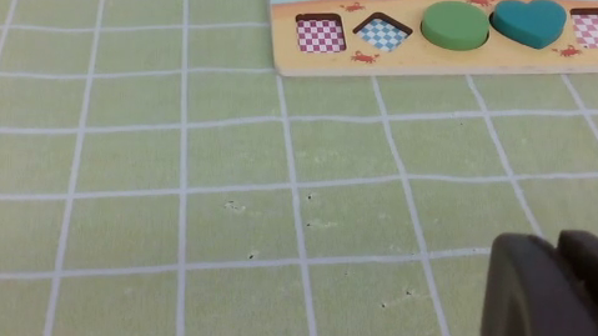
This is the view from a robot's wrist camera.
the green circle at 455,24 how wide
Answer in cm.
3.3 centimetres.
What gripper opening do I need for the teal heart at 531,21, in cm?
3.5 centimetres.
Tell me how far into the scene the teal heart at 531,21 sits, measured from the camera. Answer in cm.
38.8 centimetres.
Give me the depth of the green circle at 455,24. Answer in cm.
38.7 centimetres.
